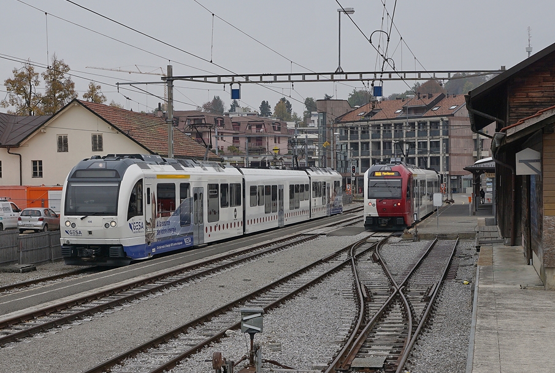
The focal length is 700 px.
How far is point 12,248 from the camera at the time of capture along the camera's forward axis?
19942 mm

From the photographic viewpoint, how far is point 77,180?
61.2ft

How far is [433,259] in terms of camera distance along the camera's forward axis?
69.8 feet

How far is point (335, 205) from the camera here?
4634 centimetres

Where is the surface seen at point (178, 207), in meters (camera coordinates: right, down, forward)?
(-3.00, 0.62, 21.40)

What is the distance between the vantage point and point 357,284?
15687 millimetres

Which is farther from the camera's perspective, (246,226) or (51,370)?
(246,226)

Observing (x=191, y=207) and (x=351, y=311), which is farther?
(x=191, y=207)

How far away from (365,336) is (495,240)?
15313mm

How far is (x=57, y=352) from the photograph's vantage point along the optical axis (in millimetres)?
9825

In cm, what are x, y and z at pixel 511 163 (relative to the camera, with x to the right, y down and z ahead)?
(711, -70, 2115)

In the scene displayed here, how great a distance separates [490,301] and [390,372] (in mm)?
3931

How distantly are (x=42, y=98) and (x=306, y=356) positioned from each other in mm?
52160

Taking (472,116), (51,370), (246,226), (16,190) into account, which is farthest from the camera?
(16,190)

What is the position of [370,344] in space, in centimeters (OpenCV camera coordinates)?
(135, 229, 1015)

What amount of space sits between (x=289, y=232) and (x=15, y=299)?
18.3 metres

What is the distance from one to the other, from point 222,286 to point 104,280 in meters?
2.92

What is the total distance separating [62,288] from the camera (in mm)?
15520

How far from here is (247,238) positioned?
28.5 meters

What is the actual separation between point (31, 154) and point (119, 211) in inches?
1291

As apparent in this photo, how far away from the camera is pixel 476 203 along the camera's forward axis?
4224 centimetres

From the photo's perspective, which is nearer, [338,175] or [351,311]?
[351,311]

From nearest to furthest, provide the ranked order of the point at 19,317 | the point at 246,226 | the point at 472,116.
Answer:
the point at 19,317
the point at 472,116
the point at 246,226
